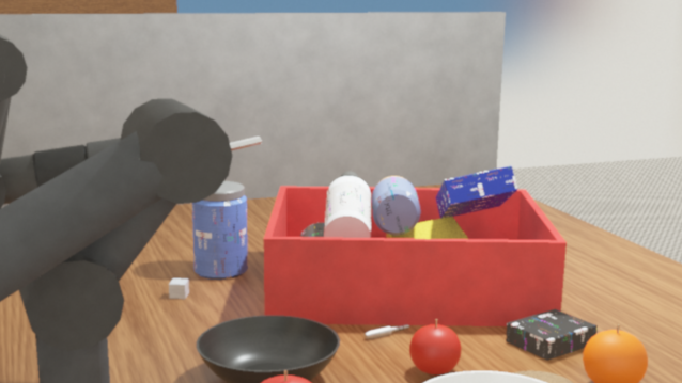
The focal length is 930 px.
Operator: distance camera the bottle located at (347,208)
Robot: Roughly 1.3 m.
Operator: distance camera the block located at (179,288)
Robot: Roughly 1.3 m.
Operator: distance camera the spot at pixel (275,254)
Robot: Roughly 1.2 m.
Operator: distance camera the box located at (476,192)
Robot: Roughly 1.3 m.
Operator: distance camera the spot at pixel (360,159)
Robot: Roughly 2.0 m.
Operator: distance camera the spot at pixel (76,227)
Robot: Roughly 0.7 m.
